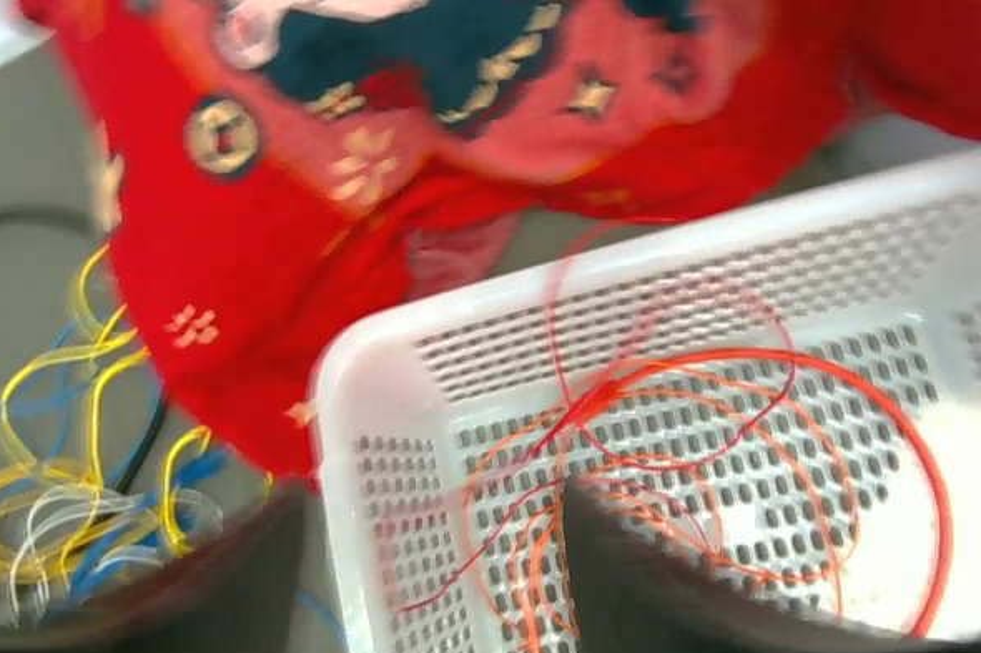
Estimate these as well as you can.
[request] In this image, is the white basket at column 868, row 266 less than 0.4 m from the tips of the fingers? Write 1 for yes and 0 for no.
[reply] 1
